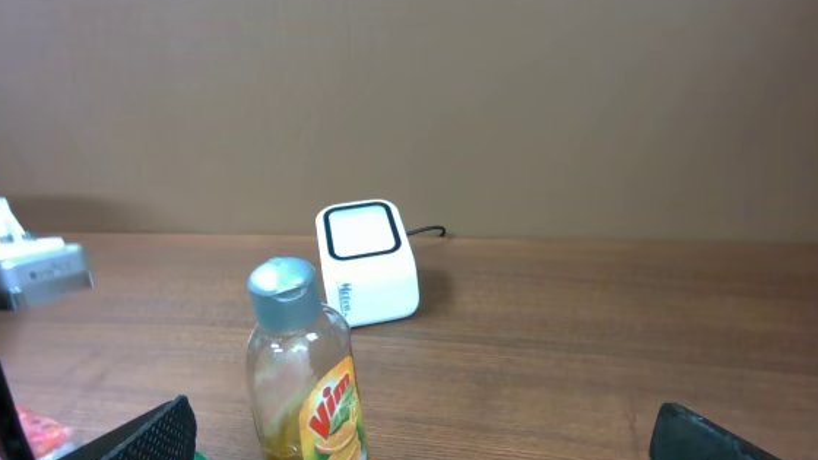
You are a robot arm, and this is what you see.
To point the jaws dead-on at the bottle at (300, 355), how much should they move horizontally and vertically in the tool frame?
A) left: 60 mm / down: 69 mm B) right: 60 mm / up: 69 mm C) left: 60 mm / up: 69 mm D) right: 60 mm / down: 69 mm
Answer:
A
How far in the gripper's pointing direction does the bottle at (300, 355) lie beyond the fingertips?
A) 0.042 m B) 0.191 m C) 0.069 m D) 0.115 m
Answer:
D
